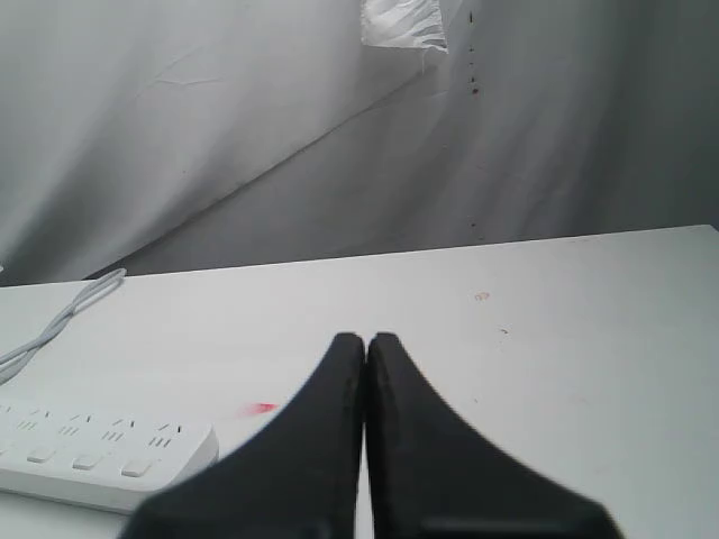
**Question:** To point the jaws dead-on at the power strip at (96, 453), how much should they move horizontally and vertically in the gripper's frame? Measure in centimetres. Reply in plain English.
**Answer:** The sideways and vertical offset from the gripper's axis to the power strip at (96, 453) is 18.4 cm left and 20.0 cm down.

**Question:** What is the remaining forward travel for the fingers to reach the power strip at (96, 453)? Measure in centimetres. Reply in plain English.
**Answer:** The approach-axis offset between the TCP and the power strip at (96, 453) is 22.0 cm.

